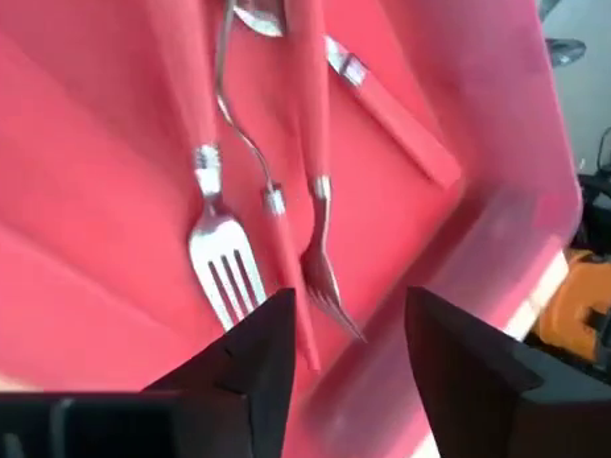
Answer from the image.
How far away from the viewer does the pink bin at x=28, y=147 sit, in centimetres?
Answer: 13.7 cm
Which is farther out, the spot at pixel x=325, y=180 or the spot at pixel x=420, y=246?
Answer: the spot at pixel x=420, y=246
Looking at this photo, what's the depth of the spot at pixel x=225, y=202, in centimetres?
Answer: 17.7 cm
